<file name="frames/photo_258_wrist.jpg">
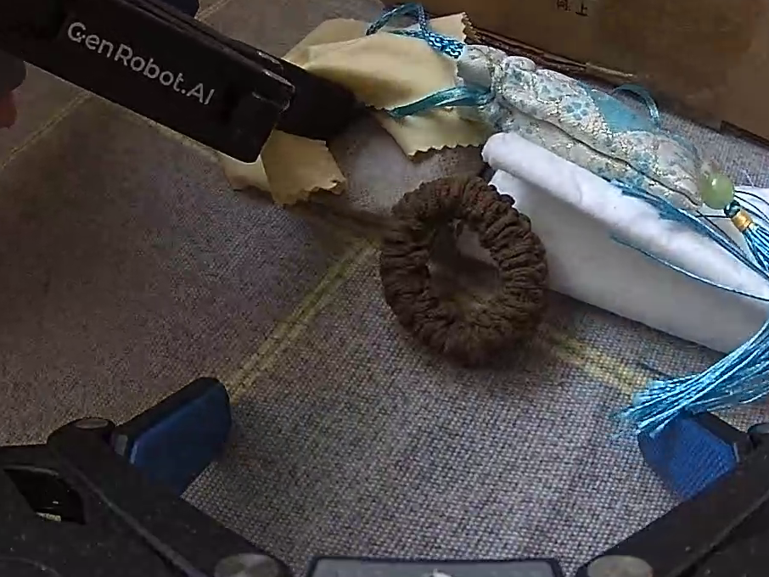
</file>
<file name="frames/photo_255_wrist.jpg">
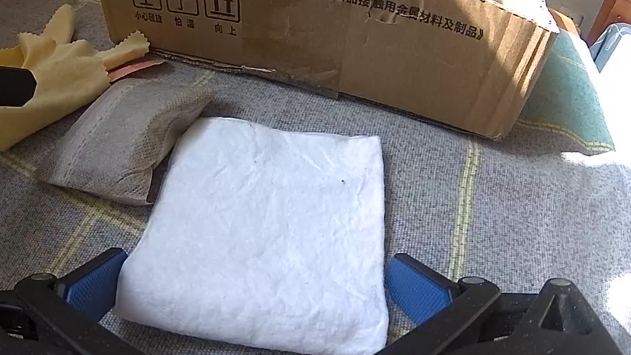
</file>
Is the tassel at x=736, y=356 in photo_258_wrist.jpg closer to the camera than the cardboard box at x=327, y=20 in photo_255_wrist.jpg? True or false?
True.
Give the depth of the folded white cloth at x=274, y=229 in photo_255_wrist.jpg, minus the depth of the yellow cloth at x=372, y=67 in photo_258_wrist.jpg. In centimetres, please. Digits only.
-2.6
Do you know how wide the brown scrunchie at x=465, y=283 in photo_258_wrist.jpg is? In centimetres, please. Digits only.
4.1
